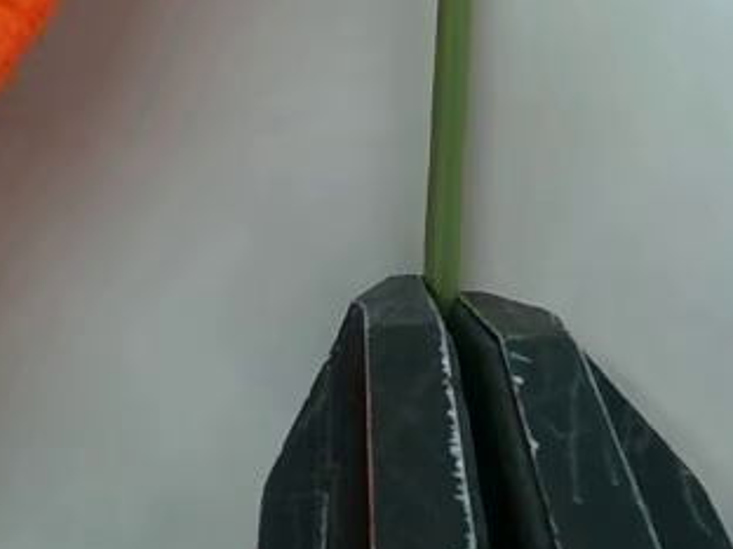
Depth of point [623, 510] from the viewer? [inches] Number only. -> 2.5
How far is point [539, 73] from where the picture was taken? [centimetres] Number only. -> 10.9
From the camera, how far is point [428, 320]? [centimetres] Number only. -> 7.9
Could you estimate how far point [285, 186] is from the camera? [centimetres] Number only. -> 10.8
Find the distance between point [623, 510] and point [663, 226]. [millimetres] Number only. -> 50
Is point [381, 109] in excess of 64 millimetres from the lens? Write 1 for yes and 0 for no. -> 1
